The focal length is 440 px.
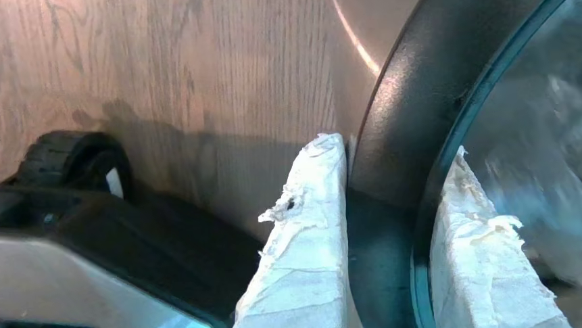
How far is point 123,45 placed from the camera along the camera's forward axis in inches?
22.02

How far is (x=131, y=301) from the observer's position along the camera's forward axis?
1.275 feet

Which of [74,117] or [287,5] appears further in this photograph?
[74,117]

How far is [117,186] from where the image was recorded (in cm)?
56.9

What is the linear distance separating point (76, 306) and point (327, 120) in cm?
32.6

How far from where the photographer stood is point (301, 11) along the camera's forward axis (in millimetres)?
498

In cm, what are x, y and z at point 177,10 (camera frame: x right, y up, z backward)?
(-12.9, 17.6, -52.7)

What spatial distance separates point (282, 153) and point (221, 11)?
0.18 m

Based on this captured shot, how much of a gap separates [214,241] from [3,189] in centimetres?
22.2

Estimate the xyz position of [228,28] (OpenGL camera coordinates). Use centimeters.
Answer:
(-7.1, 15.7, -52.3)

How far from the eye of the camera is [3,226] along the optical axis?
0.39 m

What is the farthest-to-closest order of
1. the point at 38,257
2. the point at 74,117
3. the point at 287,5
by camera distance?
the point at 74,117 → the point at 287,5 → the point at 38,257

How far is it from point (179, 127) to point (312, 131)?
0.17 m

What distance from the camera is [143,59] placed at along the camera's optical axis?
1.839 feet

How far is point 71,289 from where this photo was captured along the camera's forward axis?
0.39m

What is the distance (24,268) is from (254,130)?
0.28 meters

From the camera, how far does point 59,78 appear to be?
59.6 cm

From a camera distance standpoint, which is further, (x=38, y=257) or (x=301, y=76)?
(x=301, y=76)

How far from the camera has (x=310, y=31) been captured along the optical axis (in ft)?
1.66

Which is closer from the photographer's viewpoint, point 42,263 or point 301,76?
point 42,263

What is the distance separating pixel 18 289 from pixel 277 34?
356 mm

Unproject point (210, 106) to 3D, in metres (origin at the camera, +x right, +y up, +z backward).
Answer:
(-0.099, 0.072, -0.570)

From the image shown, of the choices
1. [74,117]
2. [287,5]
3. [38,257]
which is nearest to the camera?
[38,257]
